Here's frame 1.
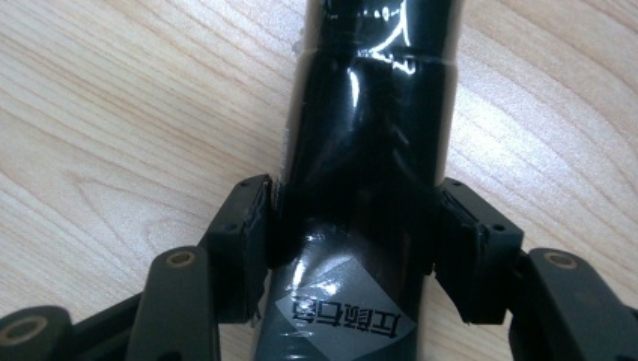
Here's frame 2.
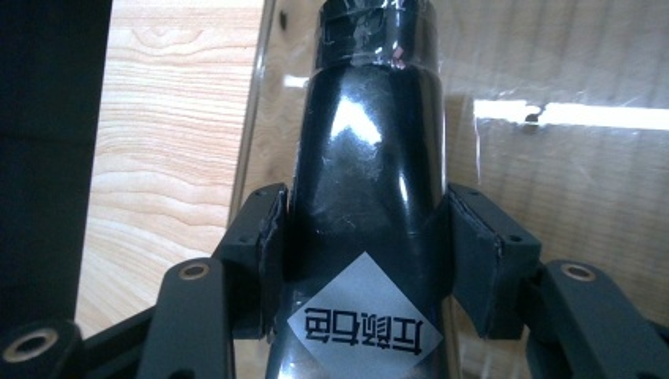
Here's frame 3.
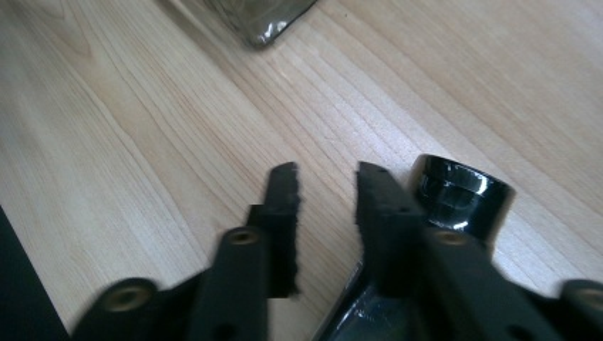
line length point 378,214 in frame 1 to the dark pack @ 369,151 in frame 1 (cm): 1.4
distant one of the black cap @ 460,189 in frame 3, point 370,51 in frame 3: point 370,51 in frame 3
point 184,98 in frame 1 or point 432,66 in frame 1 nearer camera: point 432,66 in frame 1
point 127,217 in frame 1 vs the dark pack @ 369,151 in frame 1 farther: point 127,217 in frame 1
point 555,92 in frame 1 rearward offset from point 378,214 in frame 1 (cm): 3.2
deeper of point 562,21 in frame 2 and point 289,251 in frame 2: point 562,21 in frame 2
